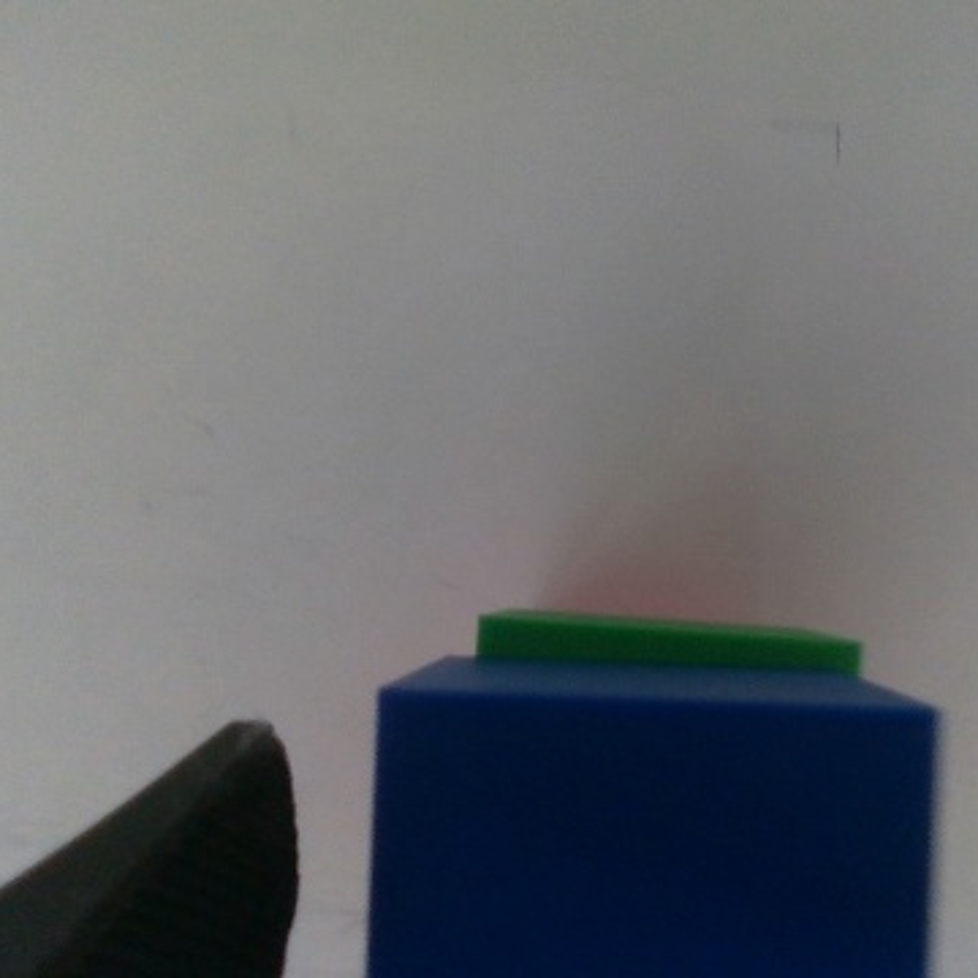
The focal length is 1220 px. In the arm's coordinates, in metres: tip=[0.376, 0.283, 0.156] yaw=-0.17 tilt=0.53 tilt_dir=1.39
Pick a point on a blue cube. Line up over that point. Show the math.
Blue cube: at (653, 827)
Spot straight below the gripper: (652, 820)
Offset right in the picture ≈ 0.000 m
Offset up in the picture ≈ -0.001 m
Picture right, in the arm's axes = (cos(yaw), sin(yaw)) = (cos(-0.17), sin(-0.17)) = (0.986, -0.169)
Picture up, in the arm's axes = (-sin(yaw), cos(yaw)) = (0.169, 0.986)
Move = offset right · picture right + offset up · picture up = 0.000 · (0.986, -0.169) + (-0.001) · (0.169, 0.986) = (0.000, -0.001) m
Target = tip + move = (0.376, 0.283) + (0.000, -0.001) = (0.376, 0.282) m
Distance to move = √(0.000² + (-0.001)²) = 0.001 m
Lined up before the move (within 0.02 m)? 0.001 < 0.02, so yes
